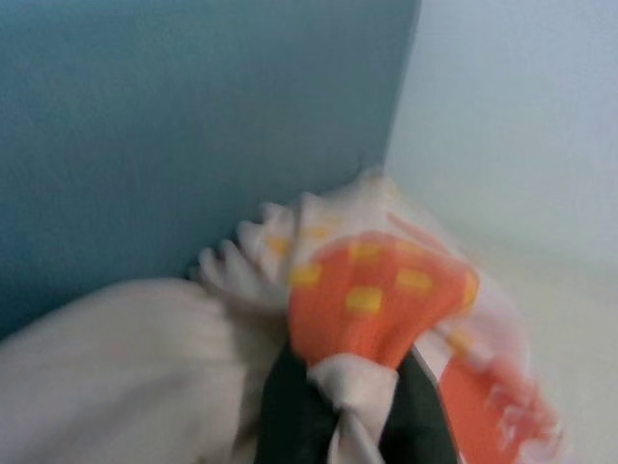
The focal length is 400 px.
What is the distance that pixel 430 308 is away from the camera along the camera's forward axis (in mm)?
76

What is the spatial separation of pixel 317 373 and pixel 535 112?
0.643 m

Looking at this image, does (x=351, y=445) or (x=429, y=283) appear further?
(x=429, y=283)

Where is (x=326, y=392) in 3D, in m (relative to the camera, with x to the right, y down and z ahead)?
(0.002, 0.025, 0.061)

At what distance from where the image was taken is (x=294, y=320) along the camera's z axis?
73mm

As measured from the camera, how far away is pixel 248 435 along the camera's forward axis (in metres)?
0.075

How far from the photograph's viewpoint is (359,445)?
0.198 feet

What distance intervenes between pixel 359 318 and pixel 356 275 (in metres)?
0.011

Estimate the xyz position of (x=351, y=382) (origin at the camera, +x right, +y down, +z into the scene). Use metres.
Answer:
(0.006, 0.024, 0.063)

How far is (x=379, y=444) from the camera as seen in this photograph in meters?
0.064

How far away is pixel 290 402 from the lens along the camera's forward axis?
6.2 cm

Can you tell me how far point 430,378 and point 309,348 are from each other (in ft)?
0.068

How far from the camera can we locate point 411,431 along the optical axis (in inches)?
2.32

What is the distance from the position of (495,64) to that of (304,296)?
60.9 cm

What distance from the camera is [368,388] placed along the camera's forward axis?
0.209 feet

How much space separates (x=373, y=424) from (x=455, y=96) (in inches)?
24.96

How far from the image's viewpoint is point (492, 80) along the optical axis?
1.891 feet

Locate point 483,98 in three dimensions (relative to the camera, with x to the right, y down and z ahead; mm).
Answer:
(259, -202, 594)
